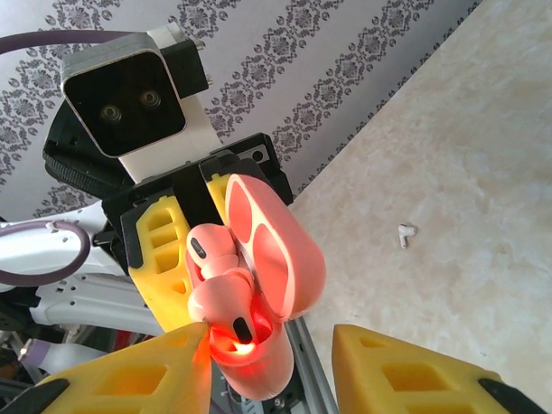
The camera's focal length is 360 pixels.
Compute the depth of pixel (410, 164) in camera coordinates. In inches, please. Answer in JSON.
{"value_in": 21.2}
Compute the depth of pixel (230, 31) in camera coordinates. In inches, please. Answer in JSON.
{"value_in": 23.7}
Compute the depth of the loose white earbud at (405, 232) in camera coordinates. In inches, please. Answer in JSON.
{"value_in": 18.6}
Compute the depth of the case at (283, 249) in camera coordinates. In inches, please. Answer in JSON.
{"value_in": 3.4}
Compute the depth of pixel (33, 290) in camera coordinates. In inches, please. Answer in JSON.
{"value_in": 16.0}
